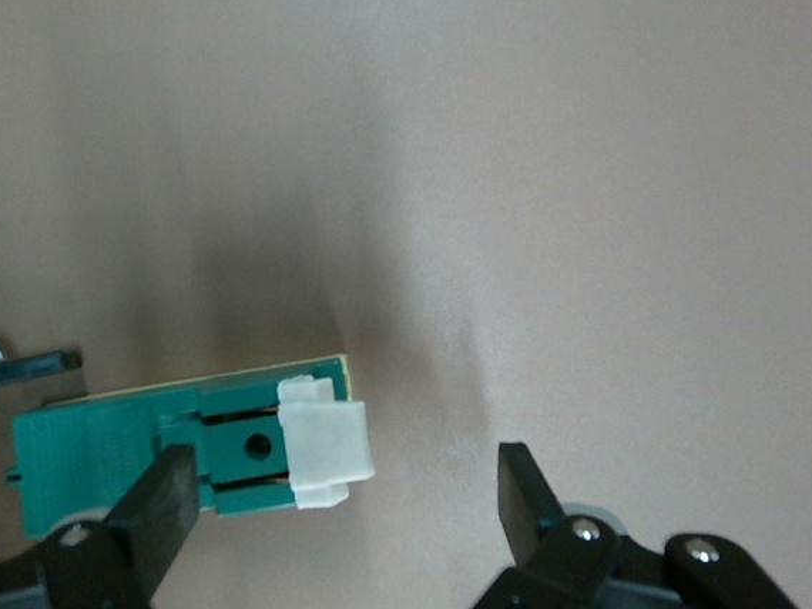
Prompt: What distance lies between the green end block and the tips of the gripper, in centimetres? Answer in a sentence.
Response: Right now, the green end block is 9.9 cm from the gripper tips.

